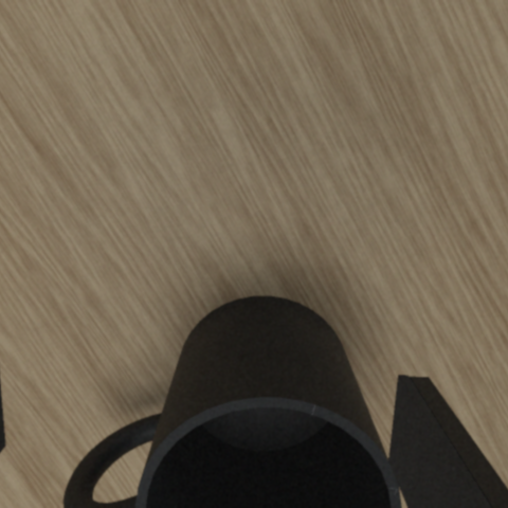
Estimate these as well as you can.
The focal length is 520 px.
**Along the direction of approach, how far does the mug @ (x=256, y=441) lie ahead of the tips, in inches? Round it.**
Roughly 4 in

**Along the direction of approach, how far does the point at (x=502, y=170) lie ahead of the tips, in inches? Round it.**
Roughly 4 in

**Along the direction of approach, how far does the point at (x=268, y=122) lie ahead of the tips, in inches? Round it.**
Roughly 4 in

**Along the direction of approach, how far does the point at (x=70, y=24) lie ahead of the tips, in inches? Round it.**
Roughly 4 in

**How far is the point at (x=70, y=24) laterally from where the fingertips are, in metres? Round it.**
Left: 0.06 m

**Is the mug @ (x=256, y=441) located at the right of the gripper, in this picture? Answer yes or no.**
Yes

